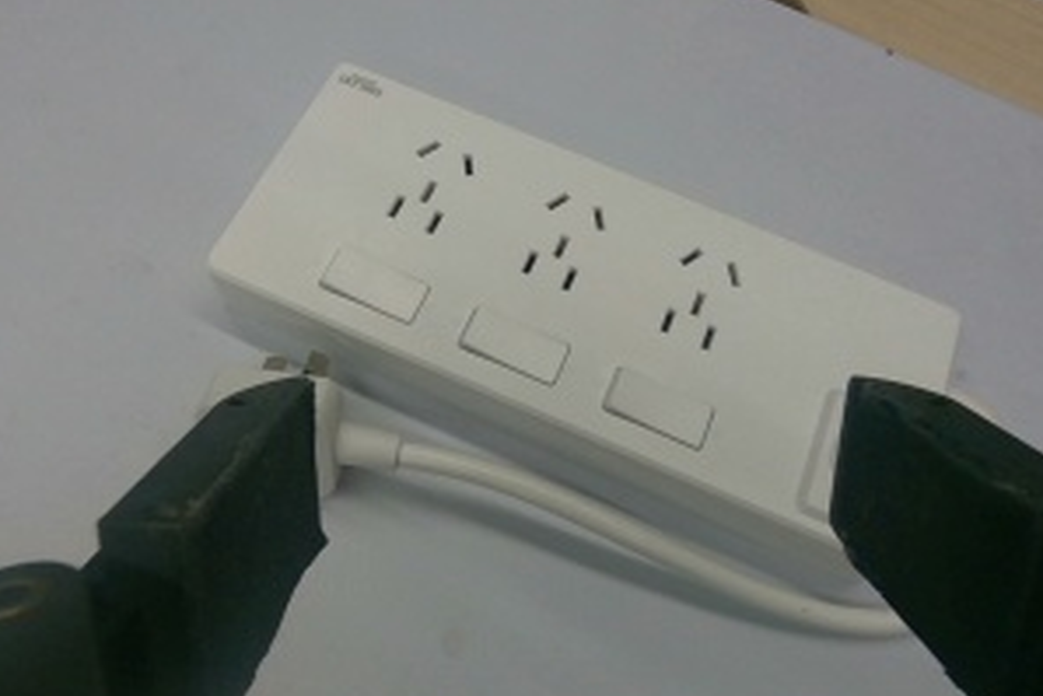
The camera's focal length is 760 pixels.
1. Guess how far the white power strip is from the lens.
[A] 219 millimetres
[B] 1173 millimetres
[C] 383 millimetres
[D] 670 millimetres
A
